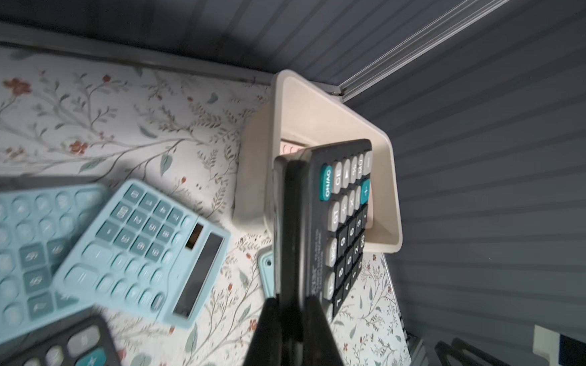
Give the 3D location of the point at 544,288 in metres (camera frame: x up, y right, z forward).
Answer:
(-0.198, 0.504, 0.461)

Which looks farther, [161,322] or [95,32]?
[95,32]

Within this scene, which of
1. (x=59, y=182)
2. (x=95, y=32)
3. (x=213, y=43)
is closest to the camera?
(x=59, y=182)

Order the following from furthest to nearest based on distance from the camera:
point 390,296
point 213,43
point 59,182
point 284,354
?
point 390,296, point 213,43, point 59,182, point 284,354

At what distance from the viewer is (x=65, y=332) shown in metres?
0.210

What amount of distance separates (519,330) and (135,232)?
754mm

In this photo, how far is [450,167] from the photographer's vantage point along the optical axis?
541 mm

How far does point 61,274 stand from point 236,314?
211 mm

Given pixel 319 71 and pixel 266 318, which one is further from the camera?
pixel 319 71

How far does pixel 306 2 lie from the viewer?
0.348 metres

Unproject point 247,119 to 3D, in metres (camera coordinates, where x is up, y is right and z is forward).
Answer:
(0.111, -0.085, 0.414)

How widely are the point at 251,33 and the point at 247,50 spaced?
0.130 feet

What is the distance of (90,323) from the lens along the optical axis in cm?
22.4

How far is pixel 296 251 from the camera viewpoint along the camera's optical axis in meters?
0.079

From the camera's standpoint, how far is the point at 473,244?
1.749ft

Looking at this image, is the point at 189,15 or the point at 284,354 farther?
the point at 189,15

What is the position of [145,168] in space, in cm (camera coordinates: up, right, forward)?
(1.8, -19.5, 29.3)

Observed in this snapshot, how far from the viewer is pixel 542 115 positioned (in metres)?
0.425

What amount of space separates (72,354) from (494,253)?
0.721 m

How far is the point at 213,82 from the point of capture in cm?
38.3

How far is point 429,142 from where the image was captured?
1.853 ft

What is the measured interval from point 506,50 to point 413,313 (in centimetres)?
64.2

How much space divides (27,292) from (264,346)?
0.872ft
